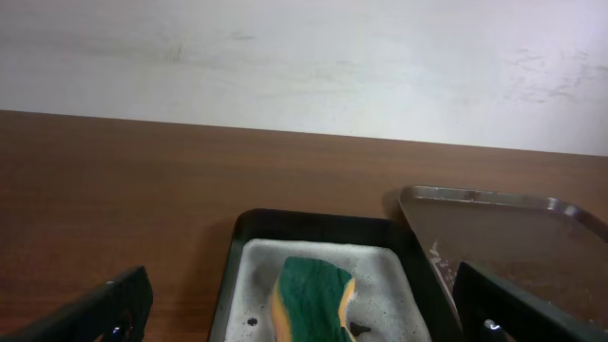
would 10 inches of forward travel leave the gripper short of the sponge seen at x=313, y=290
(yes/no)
No
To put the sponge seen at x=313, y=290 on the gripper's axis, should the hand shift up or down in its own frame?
Down
